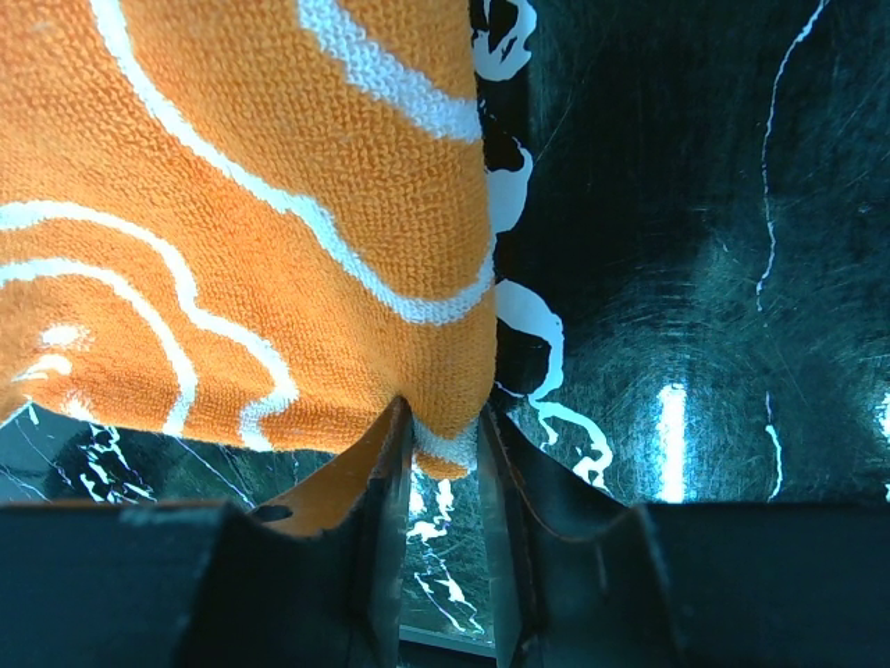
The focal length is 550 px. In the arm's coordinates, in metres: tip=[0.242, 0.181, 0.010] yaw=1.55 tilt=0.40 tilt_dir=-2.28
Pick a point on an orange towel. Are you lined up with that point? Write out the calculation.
Orange towel: pixel (245, 247)
Where the gripper would land: (444, 410)
Error right in the picture ~ -0.044 m
Error up in the picture ~ 0.048 m
Picture right, in the arm's axes = (cos(yaw), sin(yaw)) = (cos(1.55), sin(1.55)) = (0.021, 1.000)
Picture up, in the arm's axes = (-sin(yaw), cos(yaw)) = (-1.000, 0.021)
Move = error right * picture right + error up * picture up = -0.044 * (0.021, 1.000) + 0.048 * (-1.000, 0.021) = (-0.049, -0.043) m
Goal = tip + move = (0.242, 0.181) + (-0.049, -0.043) = (0.193, 0.138) m
Distance to move = sqrt((-0.049)**2 + (-0.043)**2) = 0.065 m
Lined up (within 0.02 m)? 0.065 >= 0.02, so no
